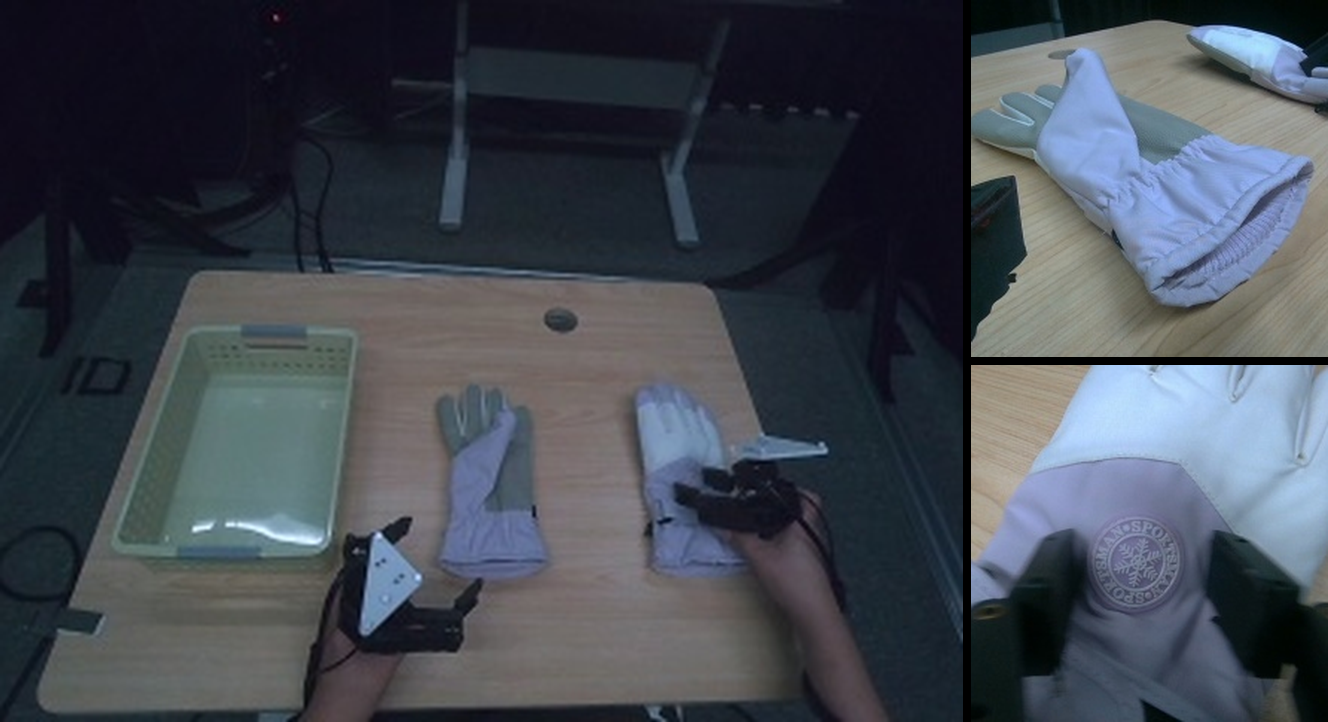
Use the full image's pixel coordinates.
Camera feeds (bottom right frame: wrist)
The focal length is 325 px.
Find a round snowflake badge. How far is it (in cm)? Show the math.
Position in the image: (1137, 563)
Edges: (1135, 518), (1135, 611)
Size in the image = 611 − 518 = 93 px
True size ≈ 2.6 cm
Distance = focal length × true size ÷ size in the image = 325 × 2.6 ÷ 93 = 9.1 cm
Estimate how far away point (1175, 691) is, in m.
0.08
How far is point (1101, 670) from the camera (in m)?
0.09
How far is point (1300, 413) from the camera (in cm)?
10.1
